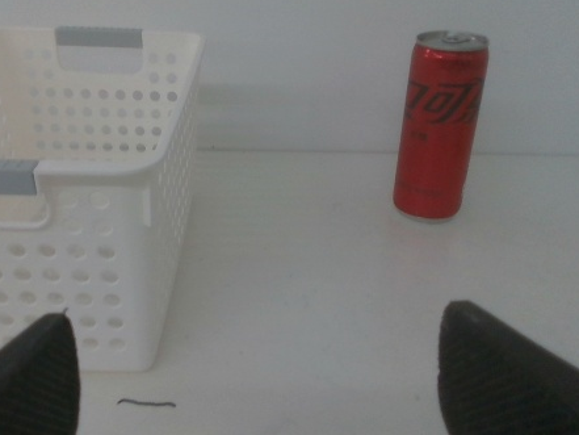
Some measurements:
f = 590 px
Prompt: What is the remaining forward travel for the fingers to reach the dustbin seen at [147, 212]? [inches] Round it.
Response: 6 inches

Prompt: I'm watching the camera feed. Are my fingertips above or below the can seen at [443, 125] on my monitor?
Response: Below

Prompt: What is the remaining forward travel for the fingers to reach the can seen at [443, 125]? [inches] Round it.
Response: 13 inches

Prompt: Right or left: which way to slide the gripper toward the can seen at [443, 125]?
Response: Right

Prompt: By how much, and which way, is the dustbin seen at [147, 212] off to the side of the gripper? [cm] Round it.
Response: Left: 5 centimetres

